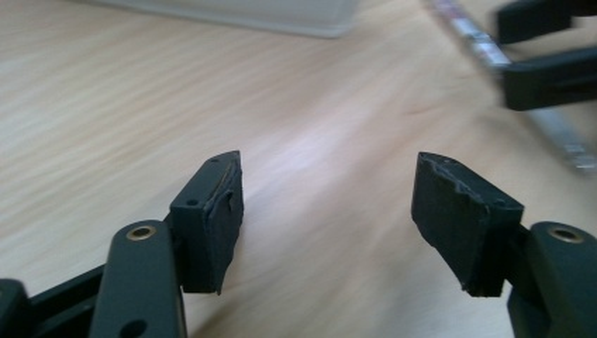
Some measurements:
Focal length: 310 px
Q: Pixel <156, 157> and pixel <497, 55>: which one is nearer to the camera?
A: Pixel <156, 157>
Q: Pixel <40, 197> is how far from the camera? [centimeters]
A: Around 10.6 cm
Q: Pixel <472, 324> and pixel <238, 100>: which of them is farther from the lens?
A: Pixel <238, 100>
Q: What distance is pixel <13, 116> from the camera at? [centimeters]
A: Around 11.9 cm
Q: Please report the distance between the lens and pixel <409, 78>. [centimeters]
A: Around 16.6 cm
